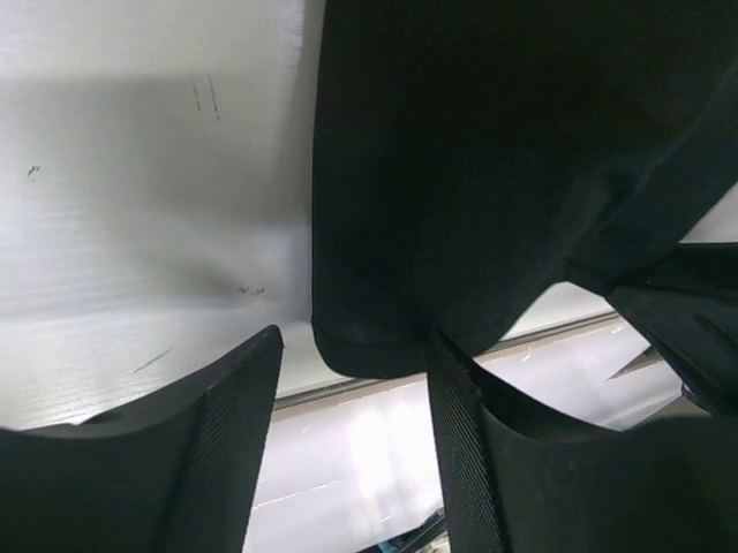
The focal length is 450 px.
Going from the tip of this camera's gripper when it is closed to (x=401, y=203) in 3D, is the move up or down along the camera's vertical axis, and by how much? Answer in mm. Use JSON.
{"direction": "up", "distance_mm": 38}

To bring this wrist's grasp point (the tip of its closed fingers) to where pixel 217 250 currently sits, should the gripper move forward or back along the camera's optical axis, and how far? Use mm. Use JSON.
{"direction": "back", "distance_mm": 21}

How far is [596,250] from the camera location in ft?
0.65

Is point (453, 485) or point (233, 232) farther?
point (233, 232)

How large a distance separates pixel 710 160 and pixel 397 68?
0.15 metres

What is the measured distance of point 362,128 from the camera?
0.11m

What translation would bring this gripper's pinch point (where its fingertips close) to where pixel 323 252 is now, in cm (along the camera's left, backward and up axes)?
(0.8, 1.4, 2.5)

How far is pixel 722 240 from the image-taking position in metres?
0.28

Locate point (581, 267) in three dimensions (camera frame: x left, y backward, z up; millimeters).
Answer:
(-98, -208, 6)

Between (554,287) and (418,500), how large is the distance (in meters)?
0.41

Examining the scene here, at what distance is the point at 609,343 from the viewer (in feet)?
1.10

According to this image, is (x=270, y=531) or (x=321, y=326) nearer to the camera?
(x=321, y=326)

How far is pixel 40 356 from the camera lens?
5.23 inches

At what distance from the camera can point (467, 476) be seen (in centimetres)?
7.8

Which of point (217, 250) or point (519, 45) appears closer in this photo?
point (519, 45)

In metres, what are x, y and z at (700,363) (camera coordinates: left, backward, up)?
(-0.146, -0.197, -0.036)

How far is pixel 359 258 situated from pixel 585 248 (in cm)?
11.3

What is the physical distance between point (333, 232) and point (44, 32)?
0.247 ft

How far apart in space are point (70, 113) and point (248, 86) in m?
0.04

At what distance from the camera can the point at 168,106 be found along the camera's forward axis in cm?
9.3

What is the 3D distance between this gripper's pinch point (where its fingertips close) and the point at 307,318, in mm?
28

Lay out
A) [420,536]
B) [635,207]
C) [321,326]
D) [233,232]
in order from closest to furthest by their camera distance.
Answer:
[233,232]
[321,326]
[635,207]
[420,536]

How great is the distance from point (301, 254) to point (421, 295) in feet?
0.14

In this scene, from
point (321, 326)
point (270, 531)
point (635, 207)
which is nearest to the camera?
point (321, 326)

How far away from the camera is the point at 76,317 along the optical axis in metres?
0.13

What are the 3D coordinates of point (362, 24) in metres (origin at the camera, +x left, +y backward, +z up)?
(0.001, -0.089, 0.051)

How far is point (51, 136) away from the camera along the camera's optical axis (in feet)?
0.29
